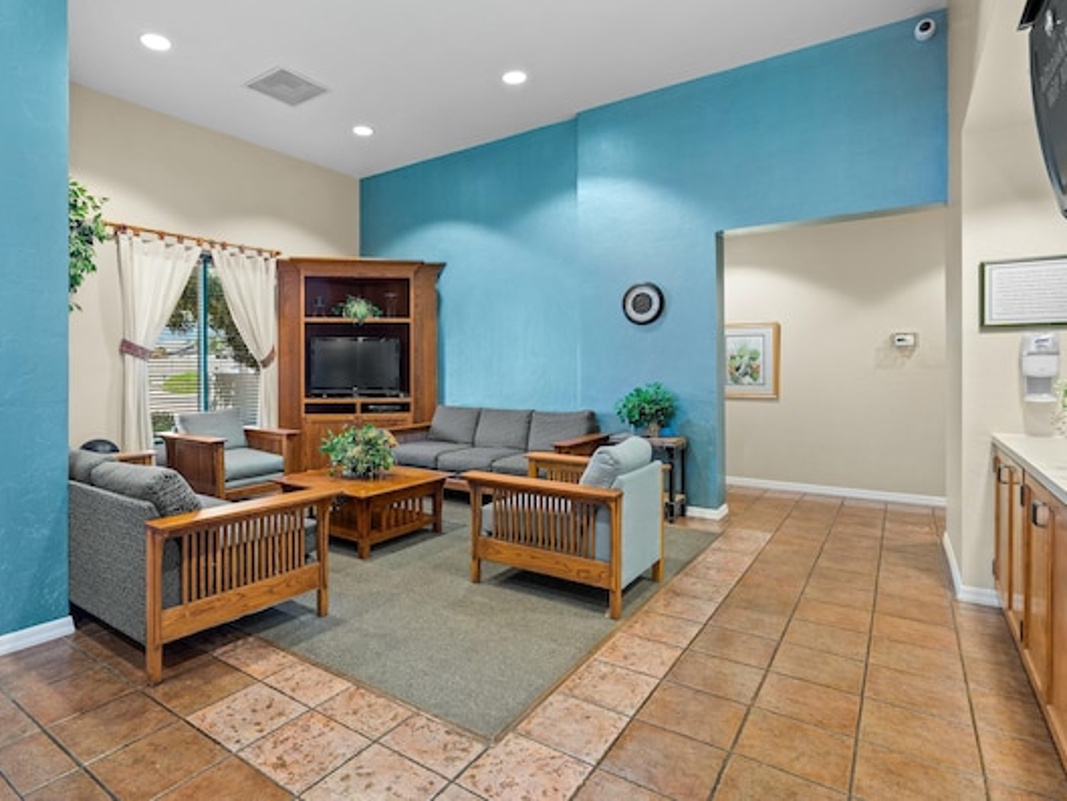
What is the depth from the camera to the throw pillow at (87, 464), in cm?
303.7
